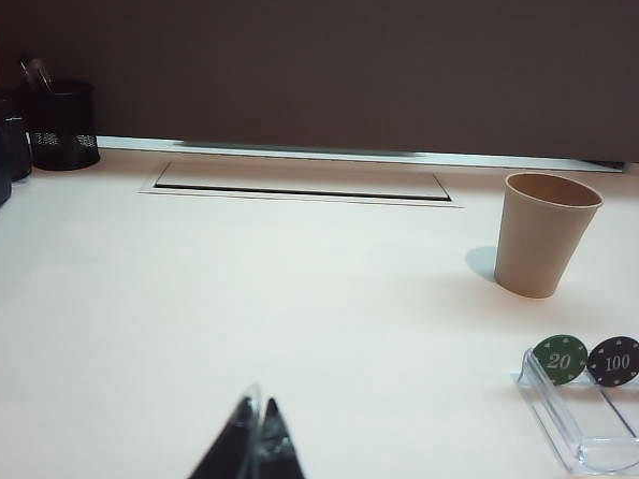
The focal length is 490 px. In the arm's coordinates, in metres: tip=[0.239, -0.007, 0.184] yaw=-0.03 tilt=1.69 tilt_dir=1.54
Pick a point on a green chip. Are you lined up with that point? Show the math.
Green chip: pixel (561, 354)
Where the gripper would land if it went straight down: below the image
Offset right in the image ≈ 0.179 m
Offset up in the image ≈ 0.193 m
Image right, in the arm's axes = (cos(yaw), sin(yaw)) = (cos(-0.03), sin(-0.03)) = (1.000, -0.030)
Image up, in the arm's axes = (-sin(yaw), cos(yaw)) = (0.030, 1.000)
Move = offset right · image right + offset up · image up = 0.179 · (1.000, -0.030) + 0.193 · (0.030, 1.000) = (0.185, 0.188) m
Target = tip + move = (0.239, -0.007) + (0.185, 0.188) = (0.424, 0.181) m
Length of the move = √(0.185² + 0.188²) = 0.264 m
Lined up (within 0.02 m)? 0.264 ≥ 0.02, so no
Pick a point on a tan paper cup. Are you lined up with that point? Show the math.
Tan paper cup: pixel (549, 209)
Where the gripper would land if it went straight down: below the image
Offset right in the image ≈ 0.202 m
Offset up in the image ≈ 0.286 m
Image right, in the arm's axes = (cos(yaw), sin(yaw)) = (cos(-0.03), sin(-0.03)) = (1.000, -0.030)
Image up, in the arm's axes = (-sin(yaw), cos(yaw)) = (0.030, 1.000)
Move = offset right · image right + offset up · image up = 0.202 · (1.000, -0.030) + 0.286 · (0.030, 1.000) = (0.211, 0.280) m
Target = tip + move = (0.239, -0.007) + (0.211, 0.280) = (0.450, 0.273) m
Length of the move = √(0.211² + 0.280²) = 0.351 m
Lined up (within 0.02 m)? 0.351 ≥ 0.02, so no
